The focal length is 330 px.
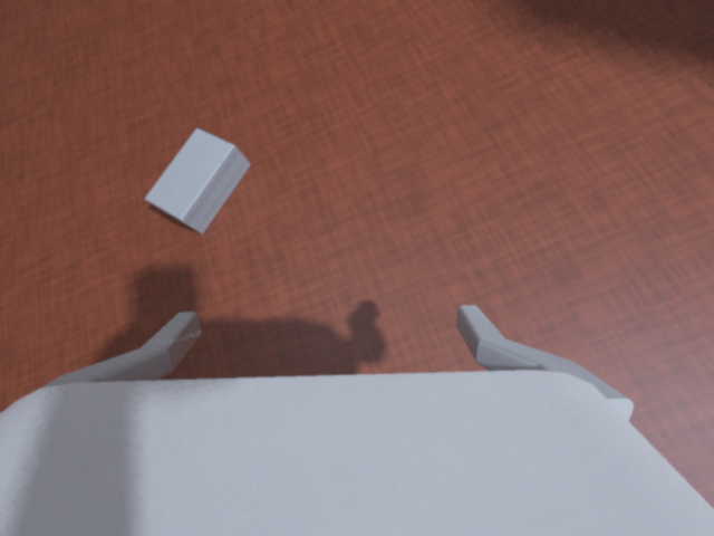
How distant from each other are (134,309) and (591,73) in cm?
37.0

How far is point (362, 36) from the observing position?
28.3 centimetres

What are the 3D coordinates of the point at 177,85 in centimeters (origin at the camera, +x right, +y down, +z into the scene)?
(-16.5, -16.8, 30.7)

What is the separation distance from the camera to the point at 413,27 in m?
0.276

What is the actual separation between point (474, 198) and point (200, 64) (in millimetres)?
280

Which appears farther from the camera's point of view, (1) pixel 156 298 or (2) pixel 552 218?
(1) pixel 156 298

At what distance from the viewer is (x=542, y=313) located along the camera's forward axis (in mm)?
196

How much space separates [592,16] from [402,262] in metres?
0.235

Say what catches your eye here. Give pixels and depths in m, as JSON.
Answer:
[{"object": "block", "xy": [199, 180], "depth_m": 0.238}]

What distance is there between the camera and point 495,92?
24.4 cm

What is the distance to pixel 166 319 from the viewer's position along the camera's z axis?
0.240 meters

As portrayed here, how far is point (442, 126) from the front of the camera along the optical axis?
0.244 metres

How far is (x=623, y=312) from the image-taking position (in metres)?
0.188

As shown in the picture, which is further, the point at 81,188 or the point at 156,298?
the point at 81,188

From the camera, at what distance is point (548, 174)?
219 mm

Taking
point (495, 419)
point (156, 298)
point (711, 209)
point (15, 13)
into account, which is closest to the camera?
point (495, 419)

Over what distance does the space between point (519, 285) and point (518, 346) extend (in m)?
0.106

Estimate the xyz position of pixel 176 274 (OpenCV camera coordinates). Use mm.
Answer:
(-135, 5, 250)
